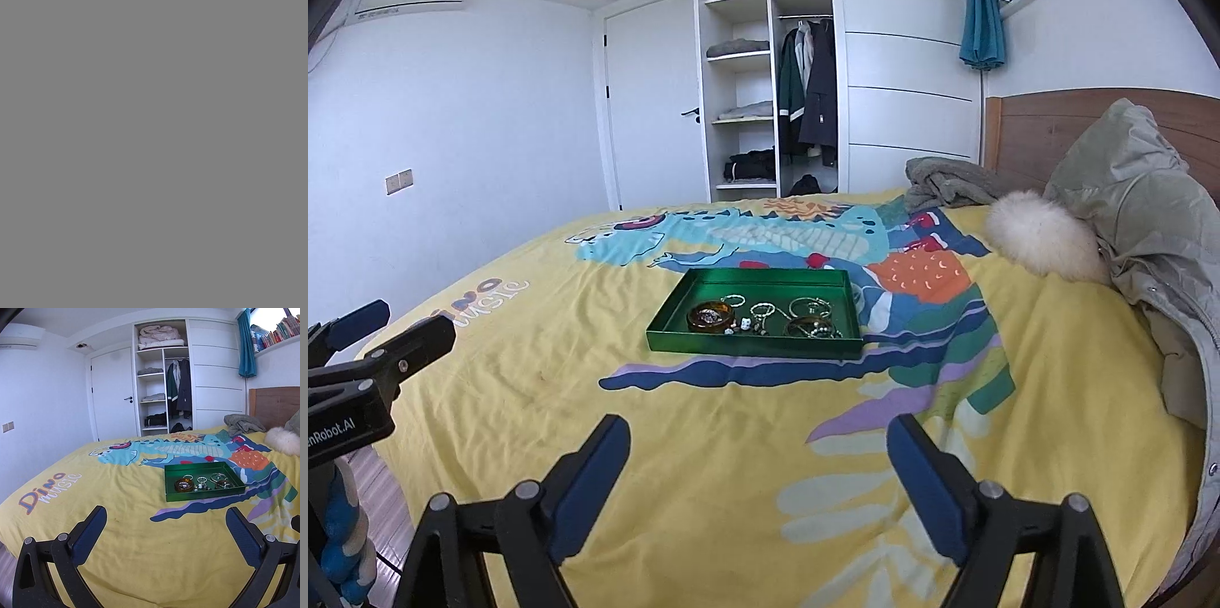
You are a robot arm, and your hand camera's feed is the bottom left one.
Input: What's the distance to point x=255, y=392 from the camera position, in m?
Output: 1.114 meters
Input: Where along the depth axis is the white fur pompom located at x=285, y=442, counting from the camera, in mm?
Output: 439 millimeters
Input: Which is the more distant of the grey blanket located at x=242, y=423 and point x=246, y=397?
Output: Point x=246, y=397
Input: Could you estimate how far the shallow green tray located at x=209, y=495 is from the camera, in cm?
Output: 45.0 centimeters
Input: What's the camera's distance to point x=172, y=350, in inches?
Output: 59.4 inches
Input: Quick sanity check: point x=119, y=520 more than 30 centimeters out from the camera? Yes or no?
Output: Yes
